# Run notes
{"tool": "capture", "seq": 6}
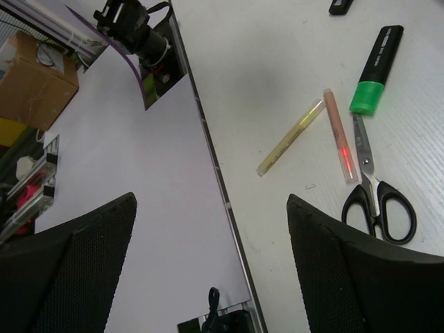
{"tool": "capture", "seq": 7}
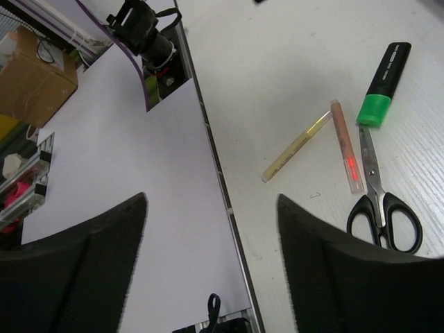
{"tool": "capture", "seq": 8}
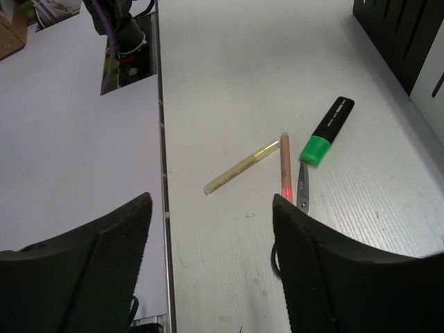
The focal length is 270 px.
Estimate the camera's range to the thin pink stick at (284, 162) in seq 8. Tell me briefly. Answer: It's roughly 350 millimetres from the lens.
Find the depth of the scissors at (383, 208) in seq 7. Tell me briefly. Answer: Looks like 269 millimetres.
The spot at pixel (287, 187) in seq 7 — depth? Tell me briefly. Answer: The spot at pixel (287, 187) in seq 7 sits about 339 millimetres away.
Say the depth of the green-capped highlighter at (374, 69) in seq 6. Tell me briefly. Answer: The depth is 296 millimetres.
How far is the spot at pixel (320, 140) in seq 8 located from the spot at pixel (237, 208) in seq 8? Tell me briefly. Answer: 134 millimetres or so.
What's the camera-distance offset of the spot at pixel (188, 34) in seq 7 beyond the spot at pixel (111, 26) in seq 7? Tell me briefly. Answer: Estimated 127 millimetres.
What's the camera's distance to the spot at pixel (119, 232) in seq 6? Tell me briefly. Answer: That's 125 millimetres.
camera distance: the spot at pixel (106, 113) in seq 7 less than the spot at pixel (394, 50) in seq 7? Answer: No
